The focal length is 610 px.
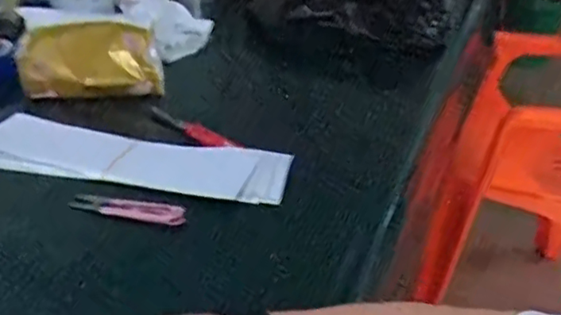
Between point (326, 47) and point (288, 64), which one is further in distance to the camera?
point (288, 64)

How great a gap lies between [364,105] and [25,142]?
2.195 feet

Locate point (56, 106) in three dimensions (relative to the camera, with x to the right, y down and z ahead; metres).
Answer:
(-0.247, -0.056, 0.682)

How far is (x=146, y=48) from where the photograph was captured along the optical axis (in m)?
0.713

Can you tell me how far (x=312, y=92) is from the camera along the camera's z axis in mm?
1111

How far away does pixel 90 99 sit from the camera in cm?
68.6

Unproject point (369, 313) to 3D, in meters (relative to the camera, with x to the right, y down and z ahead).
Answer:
(0.050, 0.087, 0.340)

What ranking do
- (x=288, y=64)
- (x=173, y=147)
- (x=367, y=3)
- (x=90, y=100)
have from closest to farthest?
1. (x=173, y=147)
2. (x=90, y=100)
3. (x=367, y=3)
4. (x=288, y=64)

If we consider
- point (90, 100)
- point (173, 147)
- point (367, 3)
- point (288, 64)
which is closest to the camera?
point (173, 147)

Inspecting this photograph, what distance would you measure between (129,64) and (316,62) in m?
0.416

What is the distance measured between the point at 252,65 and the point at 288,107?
0.110 m

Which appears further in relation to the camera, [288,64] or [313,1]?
[288,64]

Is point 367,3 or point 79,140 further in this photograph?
point 367,3

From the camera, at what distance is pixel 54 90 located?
0.676 meters

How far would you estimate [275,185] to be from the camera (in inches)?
21.61

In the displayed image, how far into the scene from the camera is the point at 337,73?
3.403 feet

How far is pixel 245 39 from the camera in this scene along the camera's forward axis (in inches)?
44.51

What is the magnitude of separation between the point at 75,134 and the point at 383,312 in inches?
15.59

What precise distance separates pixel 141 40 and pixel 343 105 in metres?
0.509

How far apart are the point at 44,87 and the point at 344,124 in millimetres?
667

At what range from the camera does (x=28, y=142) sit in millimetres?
595

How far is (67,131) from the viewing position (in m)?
0.622

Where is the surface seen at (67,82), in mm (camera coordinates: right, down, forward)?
(-234, -83, 679)
